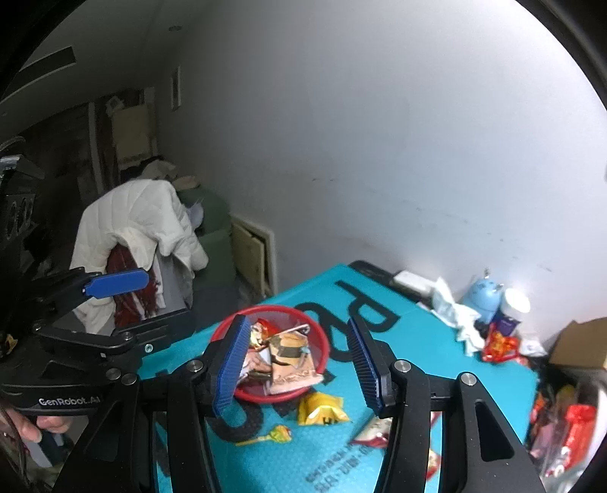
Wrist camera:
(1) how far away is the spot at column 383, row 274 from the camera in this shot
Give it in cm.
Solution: 58.1 centimetres
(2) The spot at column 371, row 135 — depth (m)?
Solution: 0.504 metres
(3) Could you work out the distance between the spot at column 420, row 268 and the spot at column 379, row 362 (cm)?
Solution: 53.2 centimetres
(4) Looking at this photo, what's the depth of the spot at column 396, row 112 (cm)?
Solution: 42.6 centimetres
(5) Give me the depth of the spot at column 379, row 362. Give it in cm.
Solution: 7.8 centimetres
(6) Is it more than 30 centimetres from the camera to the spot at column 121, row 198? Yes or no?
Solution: yes
